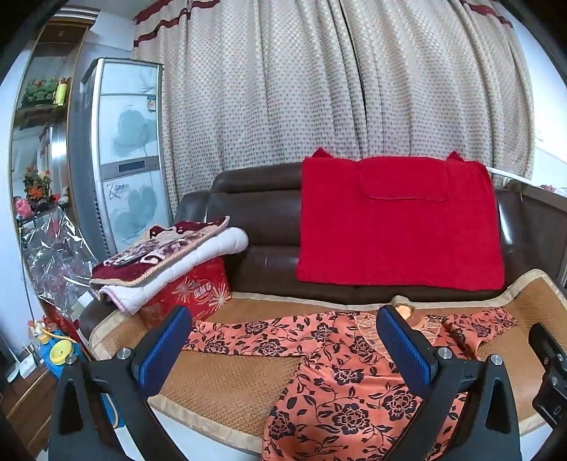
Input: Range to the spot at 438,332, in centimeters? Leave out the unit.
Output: 44.8
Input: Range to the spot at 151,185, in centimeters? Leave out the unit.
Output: 110.9
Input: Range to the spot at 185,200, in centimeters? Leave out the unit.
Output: 119.7
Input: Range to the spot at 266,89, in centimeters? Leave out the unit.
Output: 91.4
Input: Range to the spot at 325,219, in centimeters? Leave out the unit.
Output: 80.2
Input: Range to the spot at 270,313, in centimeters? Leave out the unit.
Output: 69.1
